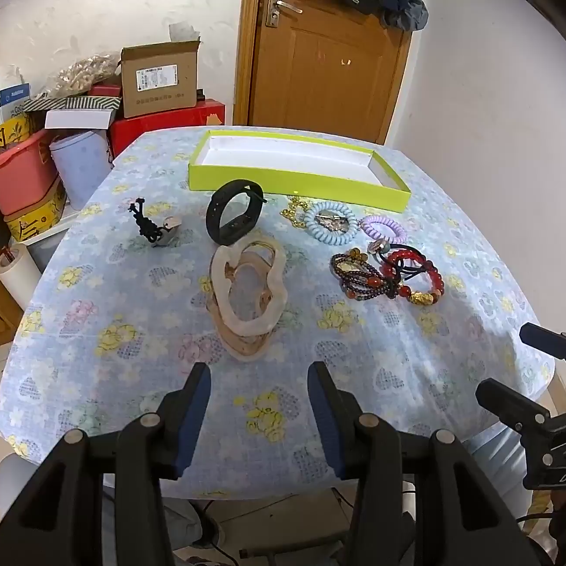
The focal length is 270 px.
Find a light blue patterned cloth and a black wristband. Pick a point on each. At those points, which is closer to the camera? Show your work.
Light blue patterned cloth: pixel (117, 323), depth ≈ 17.2 cm
Black wristband: pixel (226, 234), depth ≈ 22.7 cm
Compare the depths: 17.2 < 22.7
Closer: light blue patterned cloth
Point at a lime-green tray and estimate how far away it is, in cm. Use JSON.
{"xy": [253, 152], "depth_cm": 37.7}
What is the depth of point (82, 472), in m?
0.050
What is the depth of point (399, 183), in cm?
31.3
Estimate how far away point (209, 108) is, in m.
0.725
